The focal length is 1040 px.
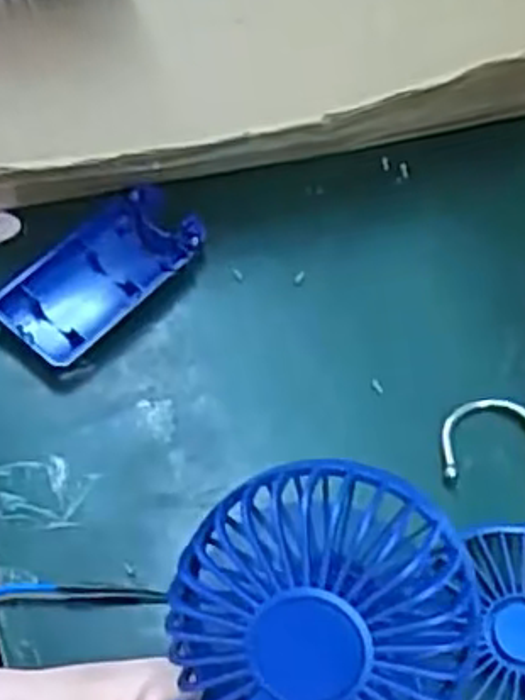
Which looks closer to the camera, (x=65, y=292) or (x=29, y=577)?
(x=29, y=577)

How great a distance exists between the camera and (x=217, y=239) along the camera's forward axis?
1.543 feet

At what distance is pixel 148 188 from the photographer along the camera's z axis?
47.1 centimetres

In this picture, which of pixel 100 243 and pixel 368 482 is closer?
pixel 368 482

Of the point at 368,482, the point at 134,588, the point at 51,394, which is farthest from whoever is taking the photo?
the point at 51,394

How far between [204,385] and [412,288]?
0.102 metres

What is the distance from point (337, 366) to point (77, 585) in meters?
0.144

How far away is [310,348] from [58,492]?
0.125 metres

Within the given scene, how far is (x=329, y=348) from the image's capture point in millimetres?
452

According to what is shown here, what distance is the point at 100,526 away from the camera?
402 millimetres

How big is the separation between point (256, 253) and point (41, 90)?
14.3cm

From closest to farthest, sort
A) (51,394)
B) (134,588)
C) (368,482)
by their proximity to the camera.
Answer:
1. (368,482)
2. (134,588)
3. (51,394)

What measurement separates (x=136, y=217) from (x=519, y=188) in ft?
0.571

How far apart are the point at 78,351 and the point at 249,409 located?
0.075m

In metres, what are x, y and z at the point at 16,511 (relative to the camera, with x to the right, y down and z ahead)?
(-0.098, 0.064, 0.404)

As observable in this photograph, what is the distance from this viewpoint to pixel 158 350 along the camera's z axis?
1.474 ft

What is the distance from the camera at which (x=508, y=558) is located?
0.405 m

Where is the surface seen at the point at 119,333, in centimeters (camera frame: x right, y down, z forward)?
(-6.2, -0.7, 44.9)

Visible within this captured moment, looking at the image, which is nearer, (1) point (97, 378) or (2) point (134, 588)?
(2) point (134, 588)

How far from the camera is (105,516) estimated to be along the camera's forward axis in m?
0.405

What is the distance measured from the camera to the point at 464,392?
44.1cm

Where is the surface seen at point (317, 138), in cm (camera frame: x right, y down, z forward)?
(2.3, -9.0, 46.1)

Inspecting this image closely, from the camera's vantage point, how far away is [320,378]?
44.7 centimetres
